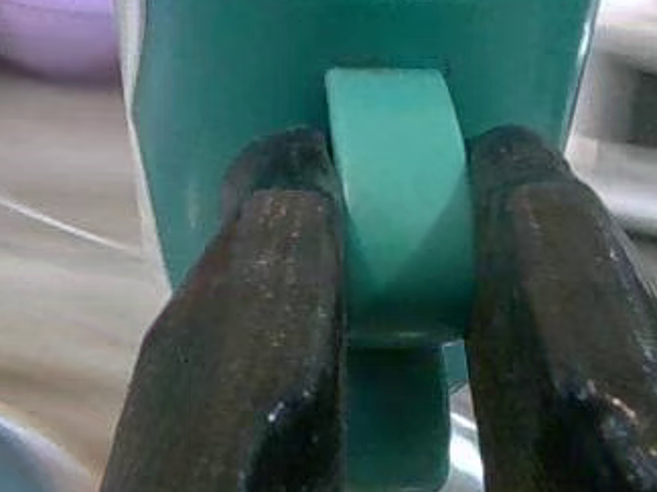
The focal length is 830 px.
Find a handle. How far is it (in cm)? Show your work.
Pixel: (396, 130)
Endpoints: (394, 70), (418, 490)
Apparent size = √((418 − 394)² + (490 − 70)²) = 421 px
Actual size ≈ 4.8 cm
Depth = focal length × actual size / apparent size = 830 × 4.8 / 421 = 9.5 cm
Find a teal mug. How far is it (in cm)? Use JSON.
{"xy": [396, 5], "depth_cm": 9.3}
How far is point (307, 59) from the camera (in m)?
0.098
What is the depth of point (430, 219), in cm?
8.1
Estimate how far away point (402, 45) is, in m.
0.096
